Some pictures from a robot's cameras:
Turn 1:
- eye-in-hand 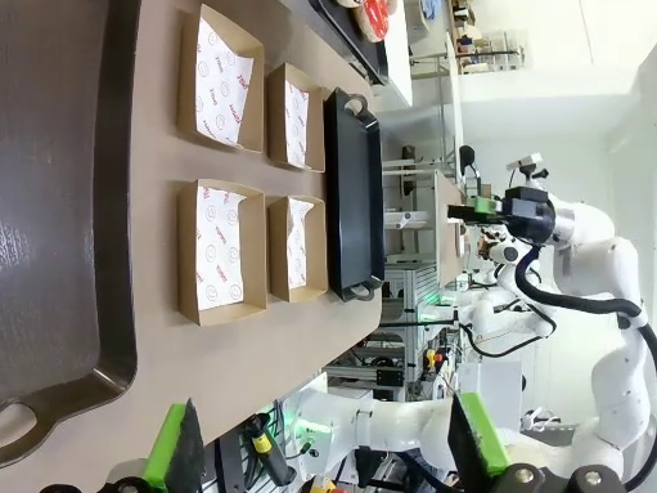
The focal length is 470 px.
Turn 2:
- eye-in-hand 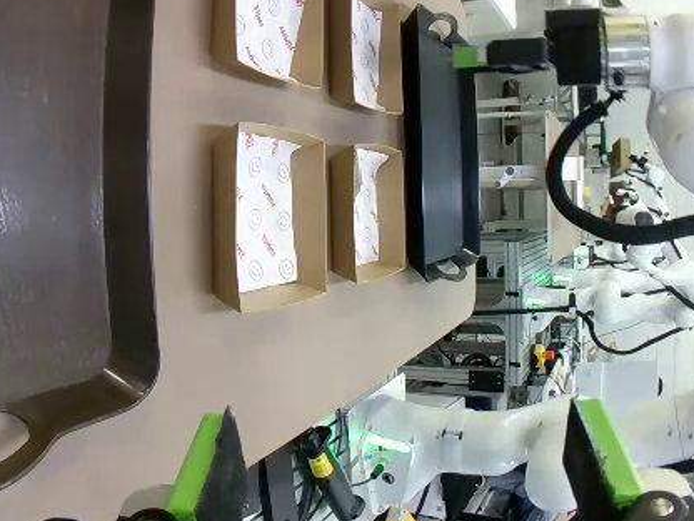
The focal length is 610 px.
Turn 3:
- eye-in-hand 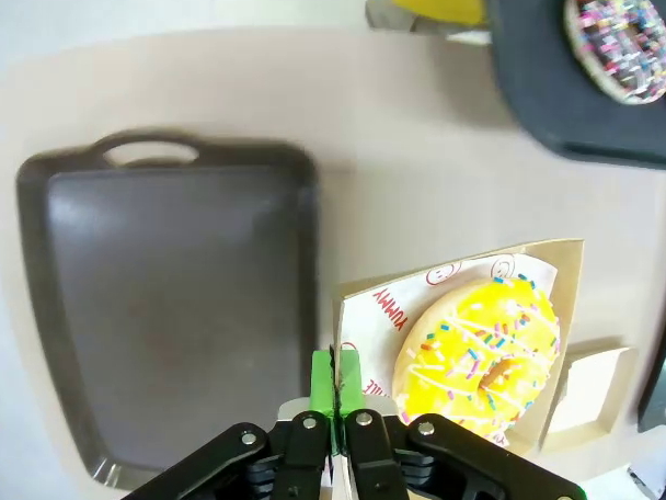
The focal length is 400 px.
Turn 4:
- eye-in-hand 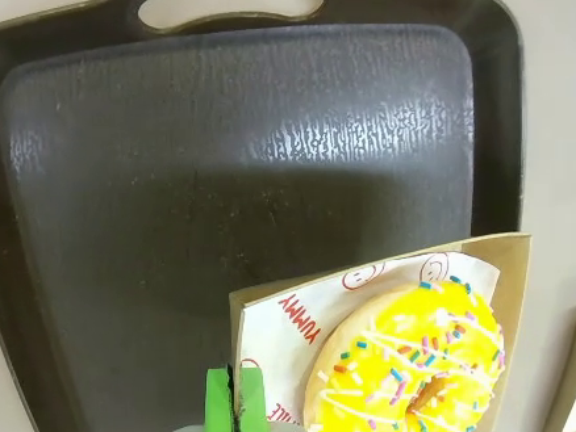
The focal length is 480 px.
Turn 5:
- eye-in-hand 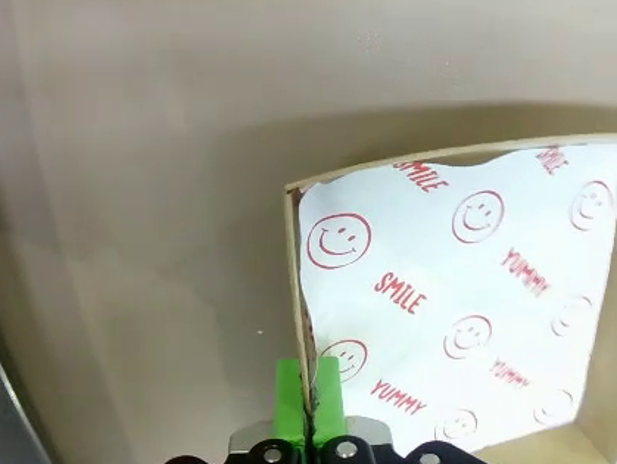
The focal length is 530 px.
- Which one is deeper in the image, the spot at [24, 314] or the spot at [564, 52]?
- The spot at [24, 314]
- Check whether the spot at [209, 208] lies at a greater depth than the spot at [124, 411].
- No
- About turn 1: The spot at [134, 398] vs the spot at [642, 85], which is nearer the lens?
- The spot at [134, 398]
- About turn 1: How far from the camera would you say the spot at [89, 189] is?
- Around 1.1 ft
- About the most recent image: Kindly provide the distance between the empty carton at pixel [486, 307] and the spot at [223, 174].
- Around 0.3 ft
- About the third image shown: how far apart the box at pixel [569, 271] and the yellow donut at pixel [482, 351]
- Around 0.2 ft
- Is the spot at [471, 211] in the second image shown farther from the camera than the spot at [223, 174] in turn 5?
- Yes
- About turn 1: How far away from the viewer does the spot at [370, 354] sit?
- Around 8.5 ft
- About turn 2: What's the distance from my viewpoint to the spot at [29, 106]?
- Around 1.0 ft
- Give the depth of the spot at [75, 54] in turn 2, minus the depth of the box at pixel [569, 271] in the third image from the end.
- 0.5 ft
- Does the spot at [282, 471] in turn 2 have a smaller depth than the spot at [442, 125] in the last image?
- No
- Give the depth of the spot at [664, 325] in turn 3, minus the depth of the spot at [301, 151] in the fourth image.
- 0.6 ft
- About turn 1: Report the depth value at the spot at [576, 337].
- Around 12.5 ft
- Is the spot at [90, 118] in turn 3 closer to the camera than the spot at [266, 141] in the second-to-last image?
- No
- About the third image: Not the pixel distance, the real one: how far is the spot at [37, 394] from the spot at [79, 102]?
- Around 1.1 ft
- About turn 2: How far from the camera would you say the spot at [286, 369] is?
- Around 1.8 ft
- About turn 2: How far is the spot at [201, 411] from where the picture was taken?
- Around 1.5 ft
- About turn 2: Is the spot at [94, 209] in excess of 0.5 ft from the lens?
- Yes
